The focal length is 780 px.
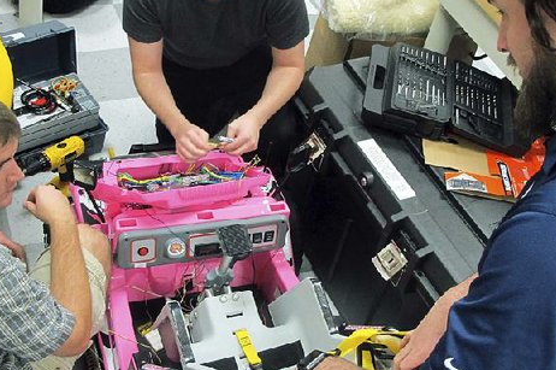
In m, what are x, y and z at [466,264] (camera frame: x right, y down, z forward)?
(0.46, 0.19, 1.90)

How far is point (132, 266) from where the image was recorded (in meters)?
1.88

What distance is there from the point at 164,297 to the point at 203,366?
1.76 ft

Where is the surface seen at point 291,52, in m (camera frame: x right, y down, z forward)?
(0.04, -0.38, 2.25)

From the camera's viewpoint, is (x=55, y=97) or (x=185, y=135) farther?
(x=55, y=97)

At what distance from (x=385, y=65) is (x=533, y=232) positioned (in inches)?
60.3

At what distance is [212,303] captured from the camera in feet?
5.82

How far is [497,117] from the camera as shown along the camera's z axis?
2.26m

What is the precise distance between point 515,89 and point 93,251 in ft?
4.52

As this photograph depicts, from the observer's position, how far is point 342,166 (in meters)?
2.16

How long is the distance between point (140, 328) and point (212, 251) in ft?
1.14

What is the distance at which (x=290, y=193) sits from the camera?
7.82ft

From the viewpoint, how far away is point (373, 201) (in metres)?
2.09

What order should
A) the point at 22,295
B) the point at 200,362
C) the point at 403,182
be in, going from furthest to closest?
the point at 403,182, the point at 200,362, the point at 22,295

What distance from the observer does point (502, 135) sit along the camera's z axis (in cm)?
222

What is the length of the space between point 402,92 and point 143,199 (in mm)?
808

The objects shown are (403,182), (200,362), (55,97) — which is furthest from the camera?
(55,97)

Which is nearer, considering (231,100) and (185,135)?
(185,135)

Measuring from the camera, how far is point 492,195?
2.06m

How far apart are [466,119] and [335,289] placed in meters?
0.64

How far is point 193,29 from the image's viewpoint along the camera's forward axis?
218cm

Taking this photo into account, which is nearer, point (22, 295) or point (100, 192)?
point (22, 295)

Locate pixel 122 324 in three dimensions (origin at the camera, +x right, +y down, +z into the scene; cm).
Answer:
(-38, 34, 188)
